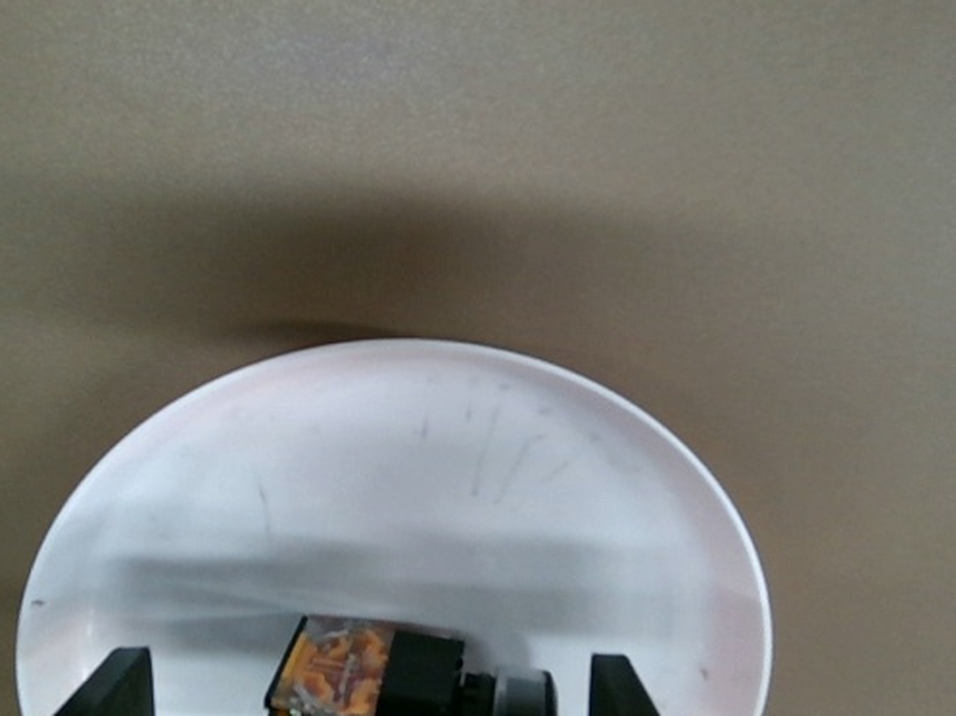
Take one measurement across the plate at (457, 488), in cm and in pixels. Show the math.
Actual size ≈ 17.7 cm
Edge pixels: (25, 598), (766, 598)
Apparent size = 766 - 25 = 741 px
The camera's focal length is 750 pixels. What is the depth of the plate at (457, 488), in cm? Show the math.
Distance = focal length · actual size / apparent size = 750 · 17.7 / 741 = 17.9 cm
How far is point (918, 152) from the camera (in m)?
0.168
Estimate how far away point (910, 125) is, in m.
0.166
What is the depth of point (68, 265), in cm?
16.6
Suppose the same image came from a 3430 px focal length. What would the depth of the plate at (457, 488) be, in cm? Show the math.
Distance = focal length · actual size / apparent size = 3430 · 17.7 / 741 = 81.9 cm
